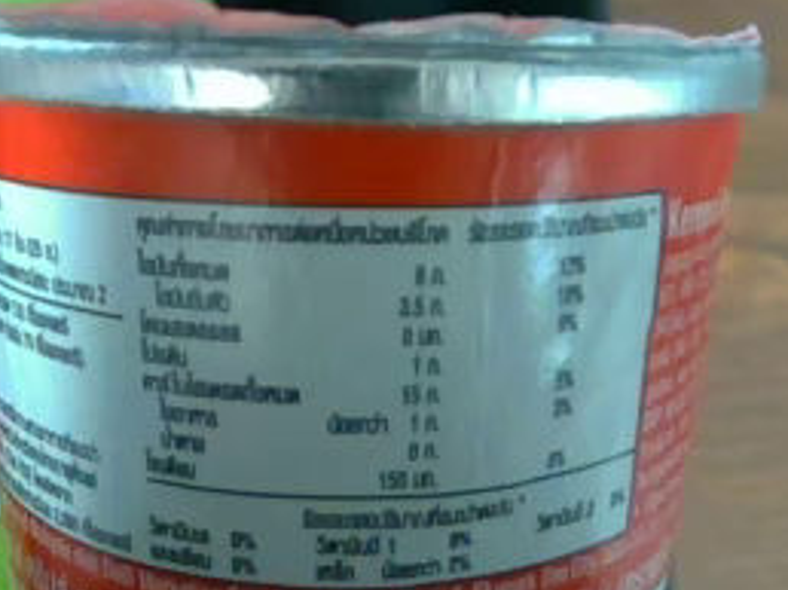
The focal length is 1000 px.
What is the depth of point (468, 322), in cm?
6.1
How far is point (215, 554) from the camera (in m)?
0.06
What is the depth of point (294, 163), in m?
0.06
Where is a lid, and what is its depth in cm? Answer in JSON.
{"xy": [456, 71], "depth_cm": 5.8}
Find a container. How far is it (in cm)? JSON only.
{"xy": [349, 239], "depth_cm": 5.9}
